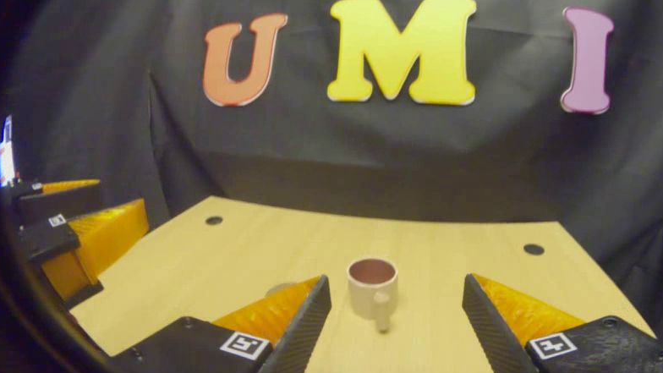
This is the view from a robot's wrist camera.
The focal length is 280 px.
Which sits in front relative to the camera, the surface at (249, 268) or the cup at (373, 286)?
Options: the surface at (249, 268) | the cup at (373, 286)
the cup at (373, 286)
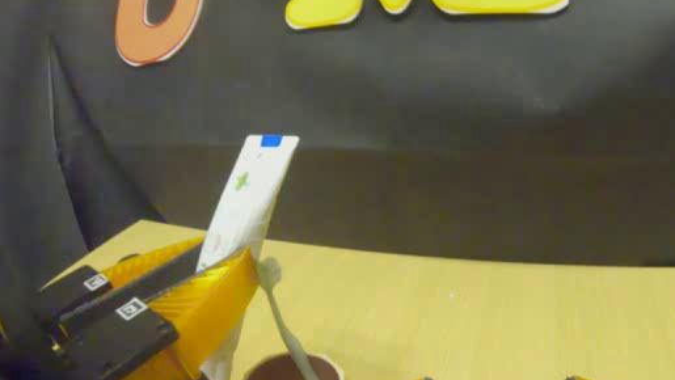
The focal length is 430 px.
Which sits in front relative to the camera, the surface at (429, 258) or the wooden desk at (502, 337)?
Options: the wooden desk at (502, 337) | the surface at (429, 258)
the wooden desk at (502, 337)
